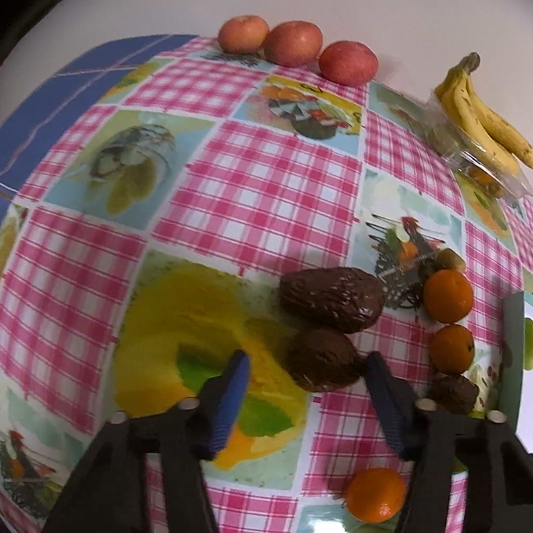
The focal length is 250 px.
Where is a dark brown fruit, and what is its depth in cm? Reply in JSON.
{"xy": [324, 359], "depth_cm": 11.2}
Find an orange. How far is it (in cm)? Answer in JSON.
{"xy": [376, 495], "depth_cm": 9.6}
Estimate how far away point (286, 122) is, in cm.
18.8
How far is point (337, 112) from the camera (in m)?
0.21
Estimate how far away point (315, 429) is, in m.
0.13
